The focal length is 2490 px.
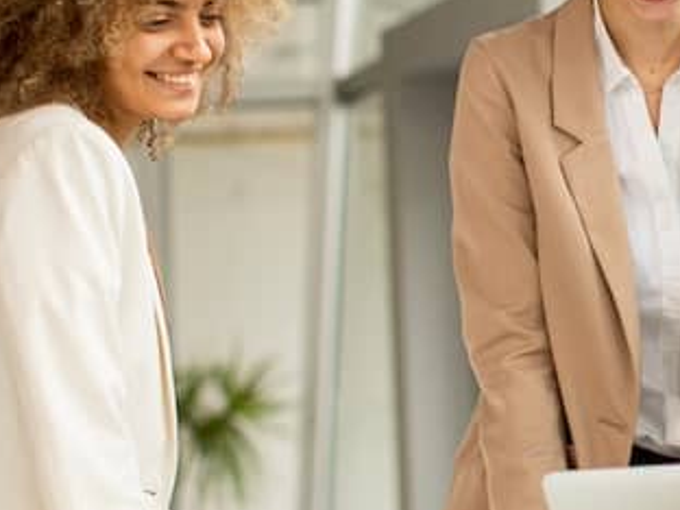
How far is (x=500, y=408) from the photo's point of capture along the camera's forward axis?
283 cm

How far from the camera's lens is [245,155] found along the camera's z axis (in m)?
11.0

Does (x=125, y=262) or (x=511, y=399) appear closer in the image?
(x=125, y=262)

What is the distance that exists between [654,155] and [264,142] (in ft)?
26.8

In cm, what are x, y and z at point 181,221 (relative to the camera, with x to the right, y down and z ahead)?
(-69, -15, 1120)

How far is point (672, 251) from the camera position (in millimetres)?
2841

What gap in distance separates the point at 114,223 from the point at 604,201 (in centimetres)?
69

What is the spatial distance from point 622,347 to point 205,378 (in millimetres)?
8144

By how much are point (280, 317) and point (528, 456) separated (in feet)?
26.9

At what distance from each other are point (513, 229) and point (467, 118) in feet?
0.52

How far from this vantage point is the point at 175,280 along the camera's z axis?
11.2m

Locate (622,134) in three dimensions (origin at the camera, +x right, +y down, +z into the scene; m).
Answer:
(0.33, -0.14, 2.88)

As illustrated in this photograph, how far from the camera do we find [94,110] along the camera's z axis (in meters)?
2.55

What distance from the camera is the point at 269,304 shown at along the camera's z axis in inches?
433

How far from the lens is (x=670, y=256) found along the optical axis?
284 cm

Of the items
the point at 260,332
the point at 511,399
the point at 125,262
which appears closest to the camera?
the point at 125,262

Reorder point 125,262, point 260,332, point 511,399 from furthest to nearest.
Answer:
point 260,332 > point 511,399 > point 125,262

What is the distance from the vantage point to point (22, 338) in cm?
225

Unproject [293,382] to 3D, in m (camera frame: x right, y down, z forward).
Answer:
(-0.20, 0.55, 10.82)

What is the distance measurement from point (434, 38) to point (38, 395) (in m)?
5.42

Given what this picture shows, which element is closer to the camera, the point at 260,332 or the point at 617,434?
the point at 617,434

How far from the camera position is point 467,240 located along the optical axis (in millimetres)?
2909
